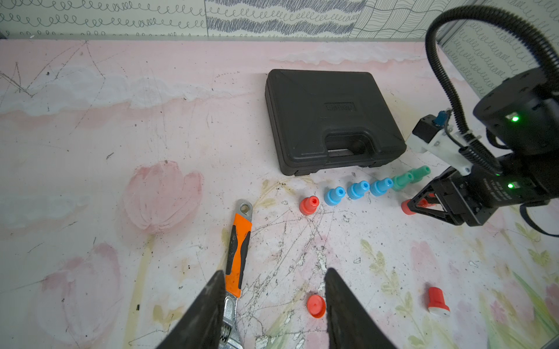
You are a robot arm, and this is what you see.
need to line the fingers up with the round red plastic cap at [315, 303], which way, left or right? right
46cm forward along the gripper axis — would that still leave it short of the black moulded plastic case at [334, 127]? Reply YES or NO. NO
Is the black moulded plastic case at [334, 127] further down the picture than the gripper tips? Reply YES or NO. NO
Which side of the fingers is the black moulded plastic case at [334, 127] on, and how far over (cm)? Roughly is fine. right 10cm
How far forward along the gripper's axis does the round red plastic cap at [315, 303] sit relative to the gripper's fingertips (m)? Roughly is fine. 0.11m
